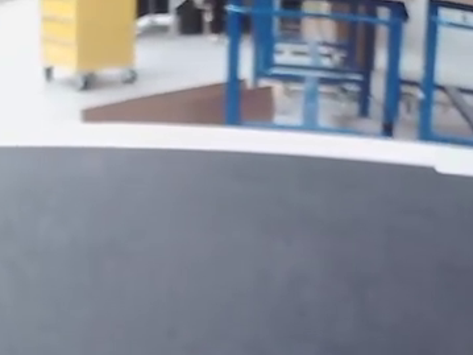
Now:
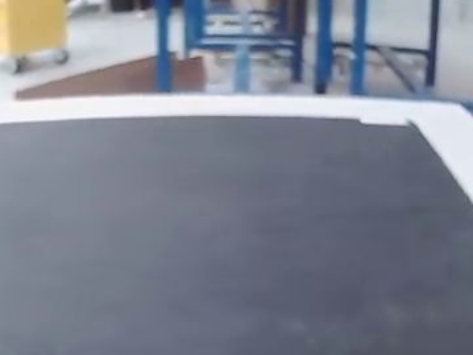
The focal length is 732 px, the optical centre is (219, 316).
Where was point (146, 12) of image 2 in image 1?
[218, 36]
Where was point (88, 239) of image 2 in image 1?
[165, 276]
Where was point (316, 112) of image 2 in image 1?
[391, 158]
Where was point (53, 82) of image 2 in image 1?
[121, 102]
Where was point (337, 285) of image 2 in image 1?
[413, 341]
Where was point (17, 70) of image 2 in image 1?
[84, 87]
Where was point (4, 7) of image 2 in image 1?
[73, 20]
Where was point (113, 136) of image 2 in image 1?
[190, 169]
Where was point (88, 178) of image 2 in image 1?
[165, 212]
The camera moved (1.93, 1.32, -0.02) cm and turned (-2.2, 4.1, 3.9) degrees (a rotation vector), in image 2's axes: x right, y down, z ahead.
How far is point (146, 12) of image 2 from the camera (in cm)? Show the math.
In image 1: (218, 36)
Lens distortion: too large to triangulate
Depth by eye ~ 716.1 cm
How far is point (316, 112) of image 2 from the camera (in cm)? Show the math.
In image 1: (391, 158)
Lens distortion: too large to triangulate
Depth by eye ~ 97.4 cm
